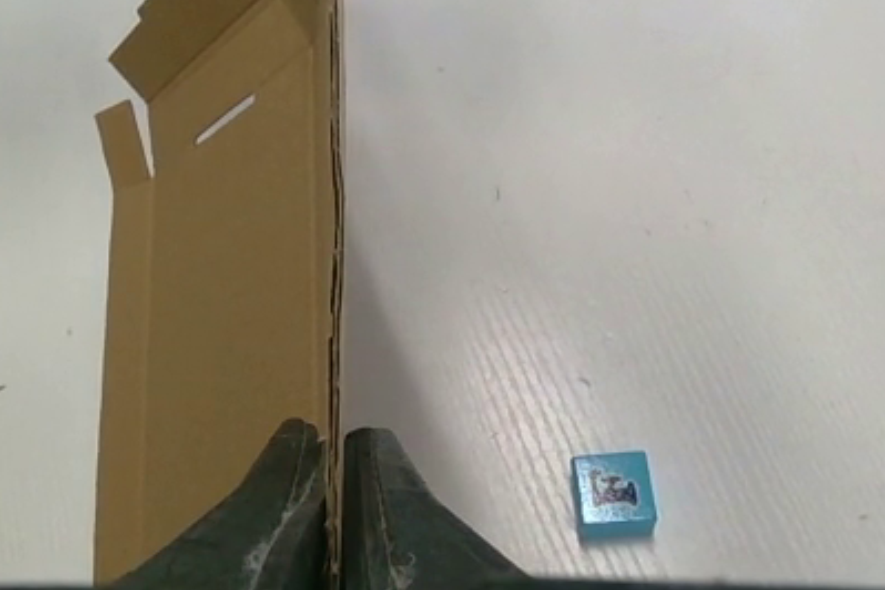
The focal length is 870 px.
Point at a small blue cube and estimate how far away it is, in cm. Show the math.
Location: (615, 502)
Edges: (610, 453), (618, 537)
Apparent size = sqrt((618 - 610)^2 + (537 - 453)^2) = 84 px
Physical size ≈ 3.2 cm
Distance = focal length * physical size / apparent size = 870 * 3.2 / 84 = 33.1 cm
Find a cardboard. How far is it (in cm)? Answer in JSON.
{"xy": [227, 236], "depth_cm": 35.5}
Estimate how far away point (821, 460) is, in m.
0.340
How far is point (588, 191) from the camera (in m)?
0.419
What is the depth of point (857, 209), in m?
0.383
